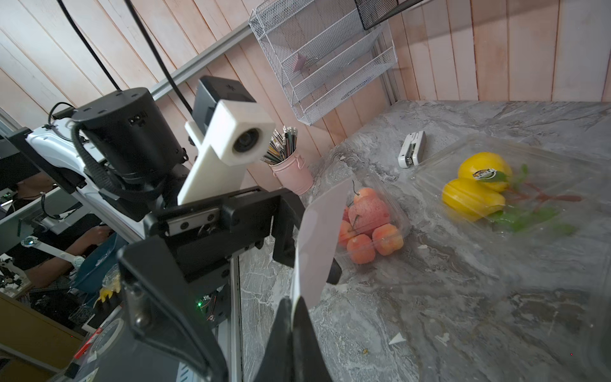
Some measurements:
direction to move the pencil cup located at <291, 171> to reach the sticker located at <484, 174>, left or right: right
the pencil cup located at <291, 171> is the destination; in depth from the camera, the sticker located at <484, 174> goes farther
